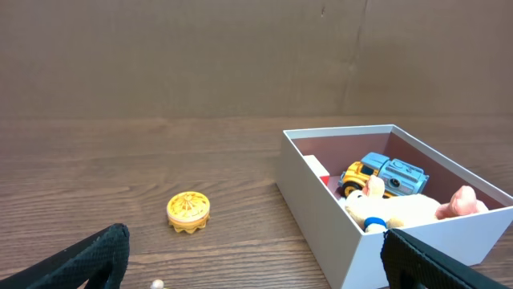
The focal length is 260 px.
[request] Suppose the yellow round toy and the blue-and-yellow toy truck swapped spots. In the image, which side of the yellow round toy would the blue-and-yellow toy truck then be on: right or left?
[reply] left
[request] To narrow the gap between the blue-and-yellow toy truck and the yellow round toy by nudging only the yellow round toy, which side of the yellow round toy do you touch, right or left, in the camera's view?
[reply] left
